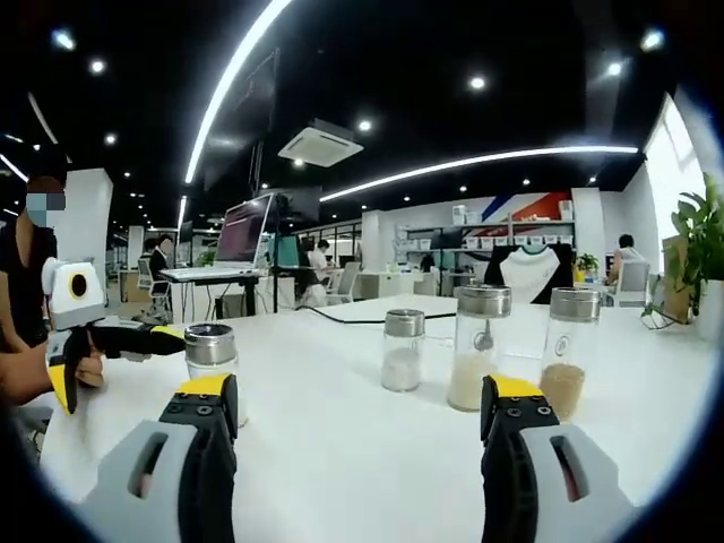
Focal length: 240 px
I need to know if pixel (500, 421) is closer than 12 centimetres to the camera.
Yep
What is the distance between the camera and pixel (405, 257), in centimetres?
533.8 centimetres
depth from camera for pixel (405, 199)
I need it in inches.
218.7 inches
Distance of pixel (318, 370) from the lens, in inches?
11.6 inches
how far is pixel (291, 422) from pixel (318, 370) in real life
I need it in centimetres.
11.9 centimetres
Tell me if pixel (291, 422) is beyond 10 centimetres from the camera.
Yep
